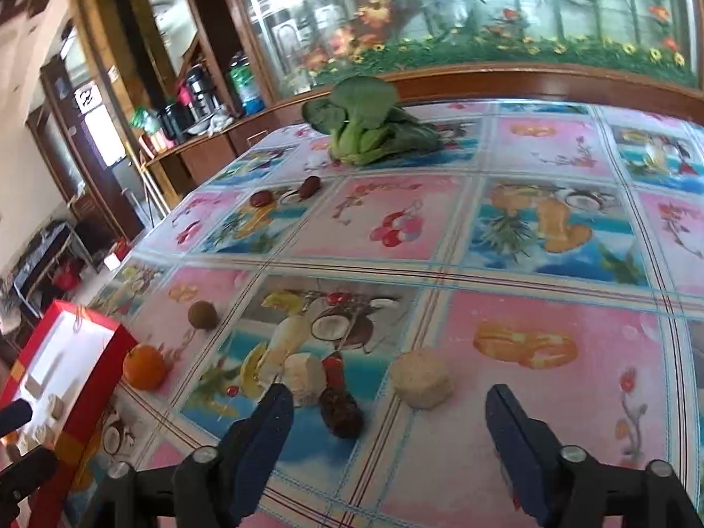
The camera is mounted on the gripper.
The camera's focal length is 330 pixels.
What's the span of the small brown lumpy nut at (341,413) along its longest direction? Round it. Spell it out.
three centimetres
